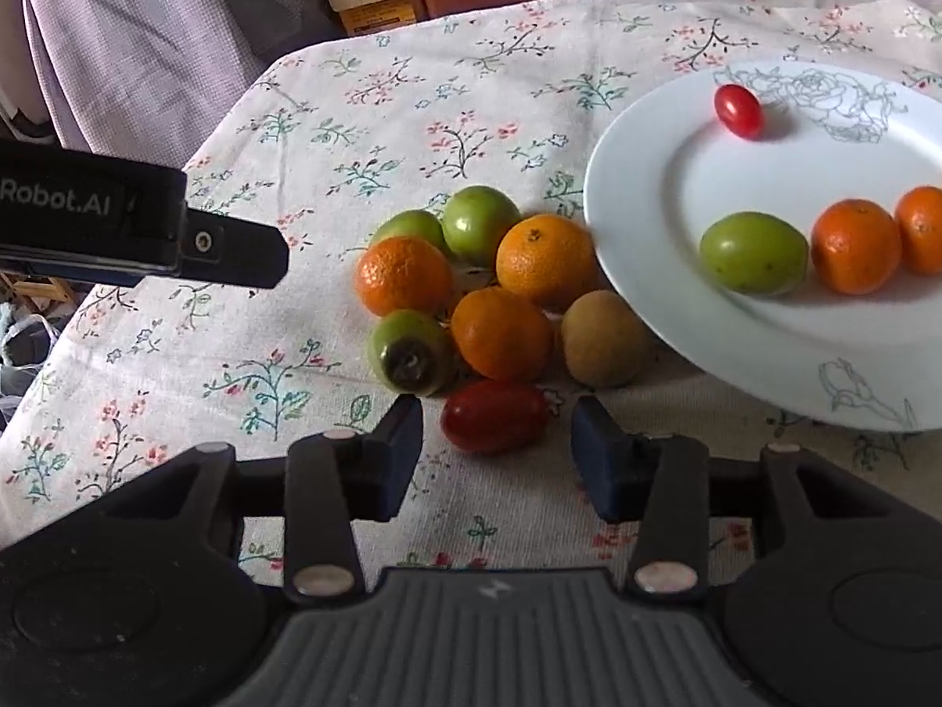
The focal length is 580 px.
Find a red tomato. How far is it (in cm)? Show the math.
Pixel: (494, 416)
Edge pixels: (441, 415), (550, 421)
Apparent size = √((550 − 441)² + (421 − 415)²) = 109 px
Real size ≈ 3.2 cm
Depth = focal length × real size ÷ apparent size = 580 × 3.2 ÷ 109 = 17.0 cm
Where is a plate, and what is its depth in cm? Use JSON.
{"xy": [917, 373], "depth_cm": 13.9}
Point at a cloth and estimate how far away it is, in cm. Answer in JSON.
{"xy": [314, 122], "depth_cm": 35.0}
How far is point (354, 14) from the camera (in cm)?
55.4
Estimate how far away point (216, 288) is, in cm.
25.5
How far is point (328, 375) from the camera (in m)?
0.20
